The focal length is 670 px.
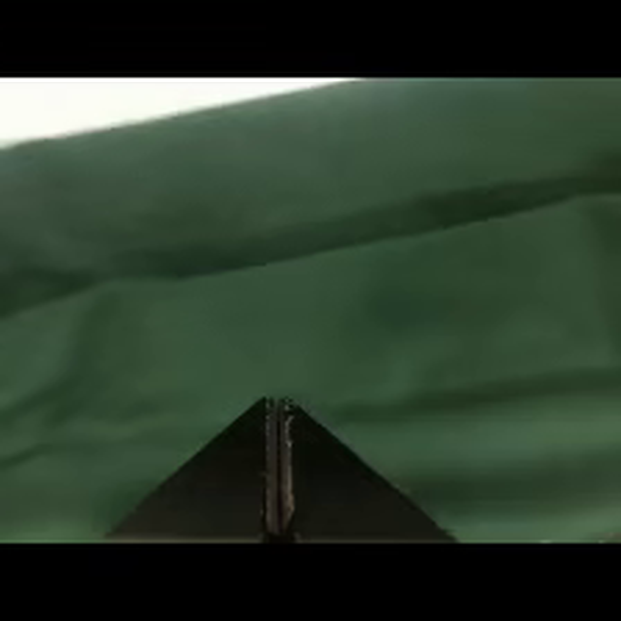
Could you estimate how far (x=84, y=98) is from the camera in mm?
226
